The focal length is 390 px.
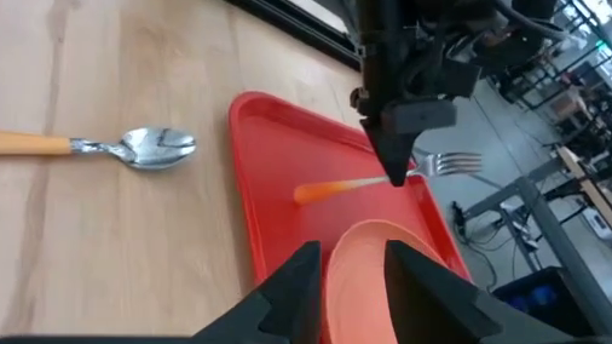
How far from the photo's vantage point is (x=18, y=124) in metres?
0.272

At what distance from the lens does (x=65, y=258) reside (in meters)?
0.242

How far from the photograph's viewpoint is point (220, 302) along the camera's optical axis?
29.2 cm

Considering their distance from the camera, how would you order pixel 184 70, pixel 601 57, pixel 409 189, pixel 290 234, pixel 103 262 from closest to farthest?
pixel 103 262, pixel 290 234, pixel 184 70, pixel 409 189, pixel 601 57

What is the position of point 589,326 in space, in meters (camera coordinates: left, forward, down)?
(-1.140, 1.535, 0.620)

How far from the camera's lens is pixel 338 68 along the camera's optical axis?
67.0 centimetres

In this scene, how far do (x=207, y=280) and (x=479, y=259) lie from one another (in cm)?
211.0

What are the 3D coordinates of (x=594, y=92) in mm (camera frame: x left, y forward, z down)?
(-3047, 4122, -836)

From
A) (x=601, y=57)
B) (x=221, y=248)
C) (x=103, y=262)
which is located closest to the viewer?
(x=103, y=262)

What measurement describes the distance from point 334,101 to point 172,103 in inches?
10.98

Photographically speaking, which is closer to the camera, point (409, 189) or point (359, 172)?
point (359, 172)

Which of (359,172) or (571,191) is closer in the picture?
(359,172)

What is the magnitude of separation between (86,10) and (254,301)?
0.398m

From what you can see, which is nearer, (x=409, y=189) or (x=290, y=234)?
(x=290, y=234)

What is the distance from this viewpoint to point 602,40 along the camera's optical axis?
4.076 metres

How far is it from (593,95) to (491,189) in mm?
2321

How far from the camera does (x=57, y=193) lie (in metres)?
0.262

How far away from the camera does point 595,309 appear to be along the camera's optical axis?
5.229ft

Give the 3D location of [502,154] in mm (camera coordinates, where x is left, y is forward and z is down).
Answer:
(-1756, 3500, -156)

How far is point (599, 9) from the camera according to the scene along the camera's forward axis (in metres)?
4.103

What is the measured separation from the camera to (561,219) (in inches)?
85.17

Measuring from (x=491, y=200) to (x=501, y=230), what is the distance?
37.6cm

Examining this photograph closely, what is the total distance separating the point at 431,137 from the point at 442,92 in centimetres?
247.0
